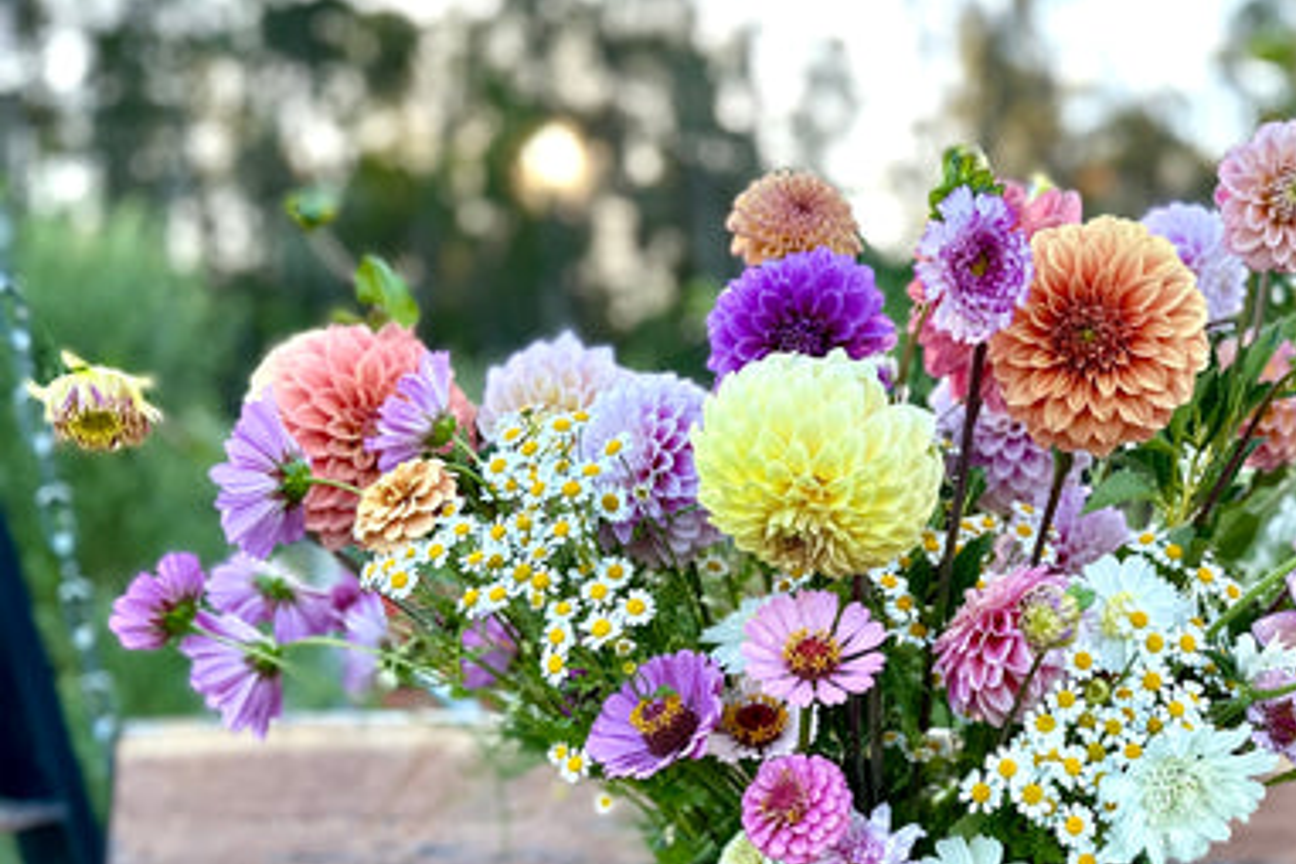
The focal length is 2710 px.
Tell me how wide the orange dahlia at pixel (1100, 338) is. Reply in plain English.
About 3.6 inches across.
From where this photo was taken, how far away is the bouquet of flowers at pixel (930, 528)? Reply in plain English.
Depth: 46.0 inches.
The orange dahlia at pixel (1100, 338) — depth? Reply in plain English.
Depth: 41.6 inches.
